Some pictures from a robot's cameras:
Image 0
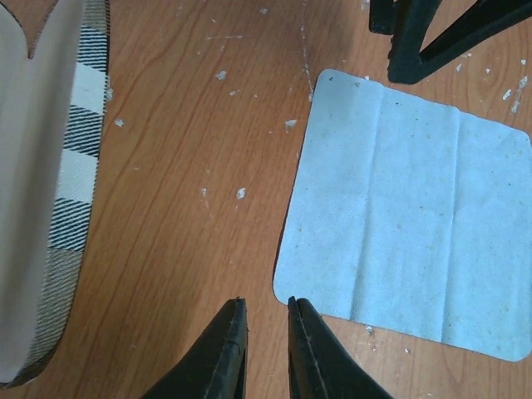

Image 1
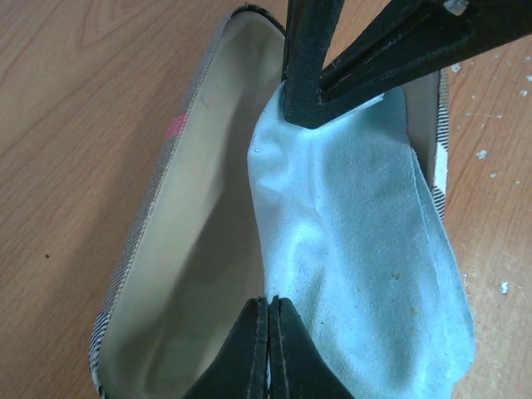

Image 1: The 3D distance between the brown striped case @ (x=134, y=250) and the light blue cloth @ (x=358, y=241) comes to 0.072 m.
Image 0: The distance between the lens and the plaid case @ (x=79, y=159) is 0.109 m.
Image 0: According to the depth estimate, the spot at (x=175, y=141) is 0.165 m from the camera.
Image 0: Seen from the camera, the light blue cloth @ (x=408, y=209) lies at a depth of 0.175 m.
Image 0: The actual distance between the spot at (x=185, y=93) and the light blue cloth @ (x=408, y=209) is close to 0.134 m.
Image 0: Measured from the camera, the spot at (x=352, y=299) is 0.158 m away.
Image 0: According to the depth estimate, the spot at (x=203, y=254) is 0.154 m from the camera.
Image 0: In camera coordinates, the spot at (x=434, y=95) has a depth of 0.197 m.
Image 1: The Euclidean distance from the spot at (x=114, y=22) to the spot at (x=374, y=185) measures 0.172 m.
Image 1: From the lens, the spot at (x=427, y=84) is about 0.125 m away.
